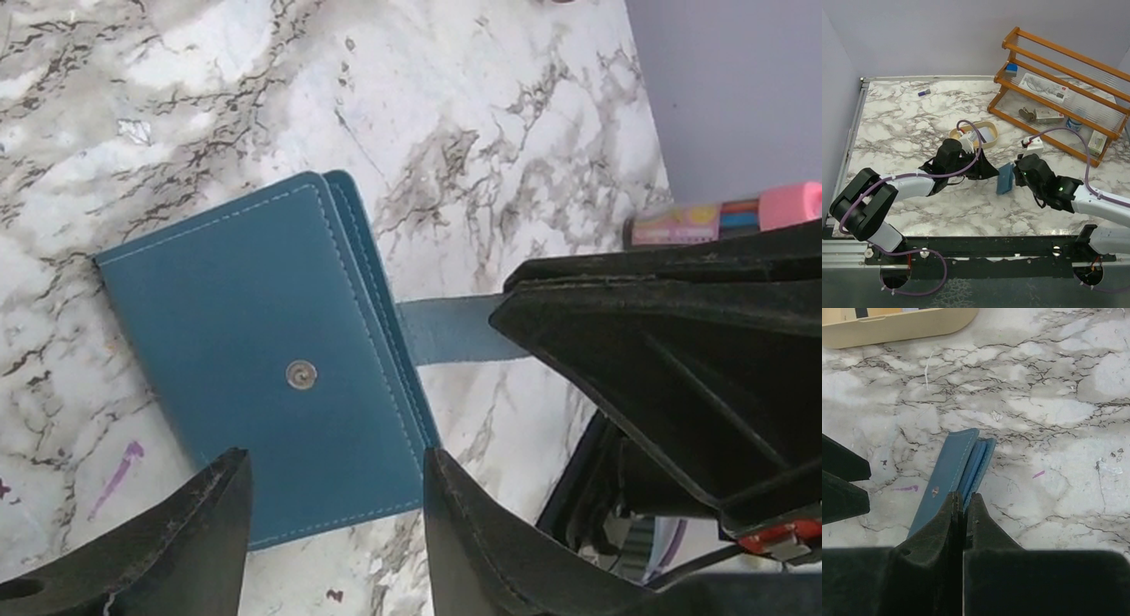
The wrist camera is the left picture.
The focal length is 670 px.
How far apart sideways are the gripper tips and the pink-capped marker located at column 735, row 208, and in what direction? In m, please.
Right: 0.266 m.
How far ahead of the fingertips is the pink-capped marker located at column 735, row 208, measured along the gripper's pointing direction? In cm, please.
30.5 cm.
